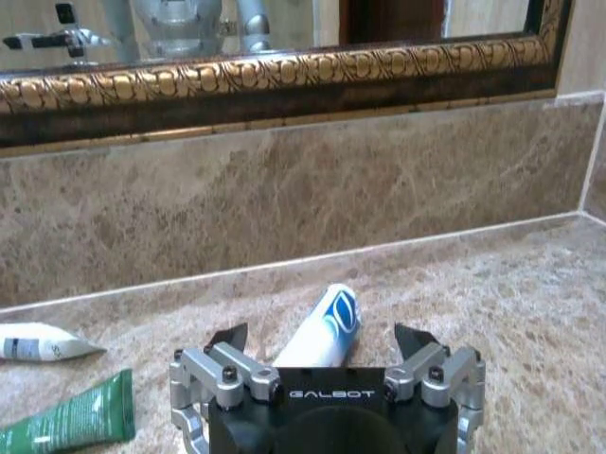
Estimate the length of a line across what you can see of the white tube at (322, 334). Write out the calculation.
Actual span ≈ 4.0 cm
Edges: (304, 321), (348, 353)
Span in pixels = √((348 - 304)² + (353 - 321)²) = 54 px
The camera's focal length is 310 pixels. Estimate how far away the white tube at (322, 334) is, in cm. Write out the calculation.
Depth = focal length × actual span / span in pixels = 310 × 4.0 / 54 = 23.0 cm
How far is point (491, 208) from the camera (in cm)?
40.6
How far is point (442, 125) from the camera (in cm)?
36.6
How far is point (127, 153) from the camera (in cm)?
31.8
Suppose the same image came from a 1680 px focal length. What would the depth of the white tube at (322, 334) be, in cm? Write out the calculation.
Depth = focal length × actual span / span in pixels = 1680 × 4.0 / 54 = 124.4 cm
